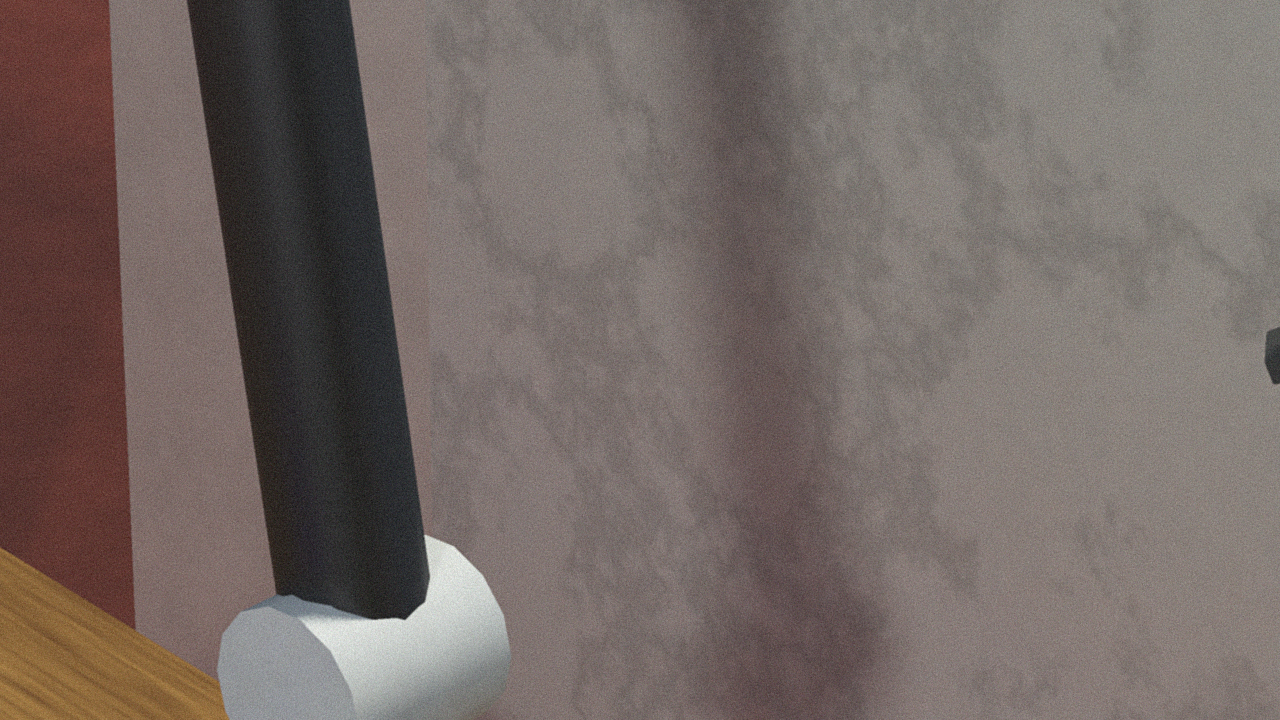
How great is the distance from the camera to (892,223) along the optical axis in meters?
1.719

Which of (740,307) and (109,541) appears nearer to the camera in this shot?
(740,307)

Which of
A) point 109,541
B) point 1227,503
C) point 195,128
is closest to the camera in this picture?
point 1227,503

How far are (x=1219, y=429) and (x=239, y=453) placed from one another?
46.04 inches

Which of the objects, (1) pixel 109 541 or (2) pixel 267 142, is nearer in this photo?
(2) pixel 267 142

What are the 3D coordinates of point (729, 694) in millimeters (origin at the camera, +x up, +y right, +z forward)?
(-124, 33, 1865)

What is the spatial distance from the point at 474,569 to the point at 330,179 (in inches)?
4.93

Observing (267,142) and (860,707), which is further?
(860,707)

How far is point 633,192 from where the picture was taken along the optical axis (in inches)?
71.89

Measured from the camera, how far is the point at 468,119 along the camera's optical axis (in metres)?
1.892

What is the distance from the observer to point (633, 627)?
190.0 centimetres

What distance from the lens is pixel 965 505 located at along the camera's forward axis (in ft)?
5.677

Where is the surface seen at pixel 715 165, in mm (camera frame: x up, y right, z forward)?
(69, 27, 1785)

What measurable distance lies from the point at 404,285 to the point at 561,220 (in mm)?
697

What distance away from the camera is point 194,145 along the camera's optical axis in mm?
2670

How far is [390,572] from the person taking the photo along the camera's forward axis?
1.330 metres

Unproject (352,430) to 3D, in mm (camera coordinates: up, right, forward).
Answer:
(-18, -75, 1314)

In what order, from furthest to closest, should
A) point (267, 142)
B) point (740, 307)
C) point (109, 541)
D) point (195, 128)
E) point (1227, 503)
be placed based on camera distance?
1. point (109, 541)
2. point (195, 128)
3. point (740, 307)
4. point (1227, 503)
5. point (267, 142)

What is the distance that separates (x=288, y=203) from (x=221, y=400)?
1433 mm

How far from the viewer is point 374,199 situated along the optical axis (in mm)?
1312

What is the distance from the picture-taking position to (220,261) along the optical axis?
2682 millimetres

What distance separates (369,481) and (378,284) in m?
0.052

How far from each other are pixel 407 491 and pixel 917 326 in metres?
0.426
